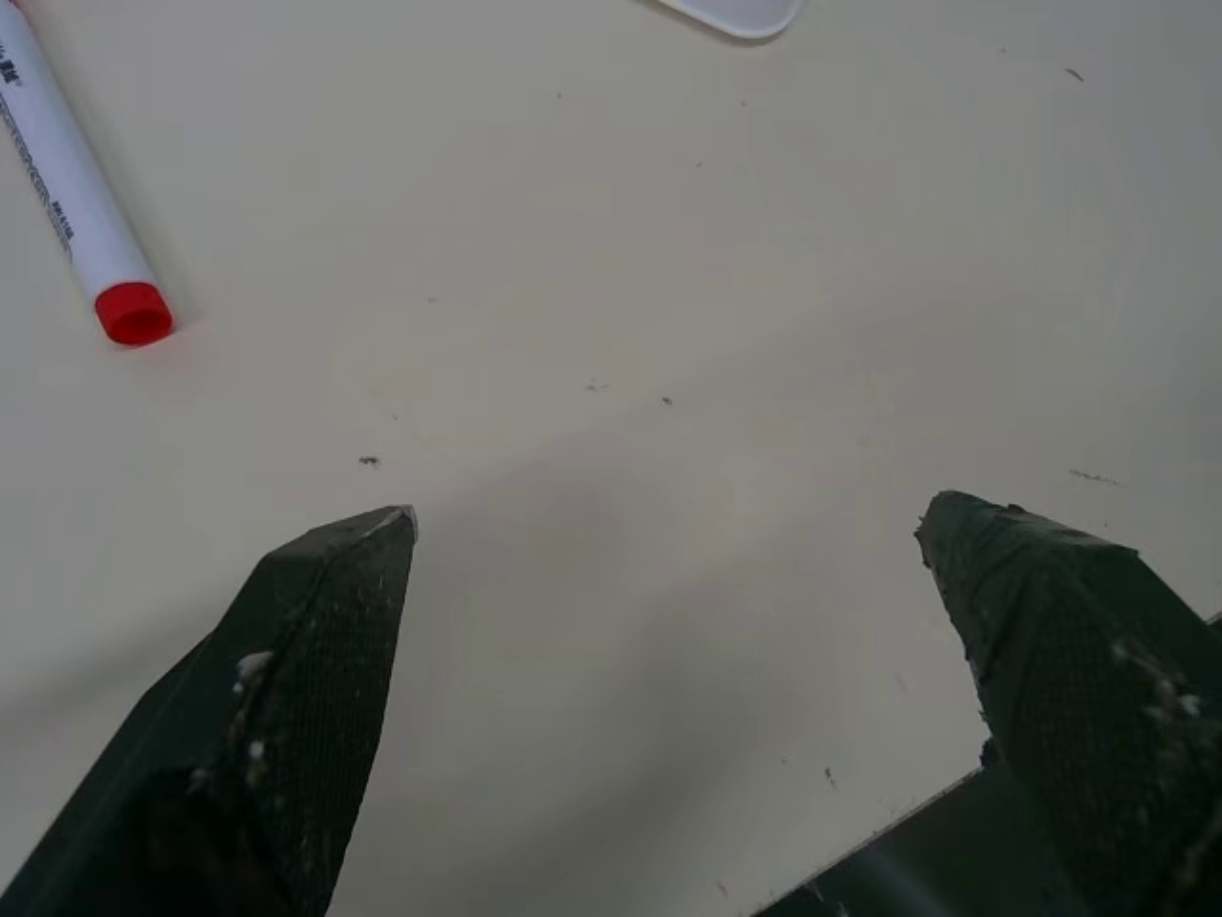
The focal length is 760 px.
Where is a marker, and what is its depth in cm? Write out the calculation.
Position in the image: (104, 253)
Endpoints: (37, 191), (95, 162)
Apparent span = sqrt((95 - 37)^2 + (191 - 162)^2) = 65 px
Real span: about 1.4 cm
Depth = focal length * real span / apparent span = 760 * 1.4 / 65 = 16.4 cm
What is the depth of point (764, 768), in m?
0.158
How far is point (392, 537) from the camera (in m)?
0.095
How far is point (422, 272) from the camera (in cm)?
19.1
